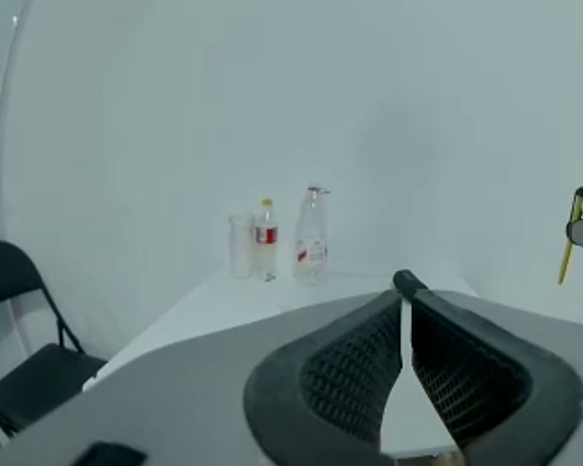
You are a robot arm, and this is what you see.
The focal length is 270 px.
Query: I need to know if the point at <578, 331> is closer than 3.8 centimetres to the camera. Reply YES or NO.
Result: NO
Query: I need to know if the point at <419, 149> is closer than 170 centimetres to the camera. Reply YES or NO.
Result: YES
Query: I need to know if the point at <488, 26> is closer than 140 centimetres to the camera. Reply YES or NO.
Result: YES
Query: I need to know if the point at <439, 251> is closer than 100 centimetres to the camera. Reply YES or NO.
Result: YES
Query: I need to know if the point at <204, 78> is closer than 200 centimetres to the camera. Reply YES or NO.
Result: YES
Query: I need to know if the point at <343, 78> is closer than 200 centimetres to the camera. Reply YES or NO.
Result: YES
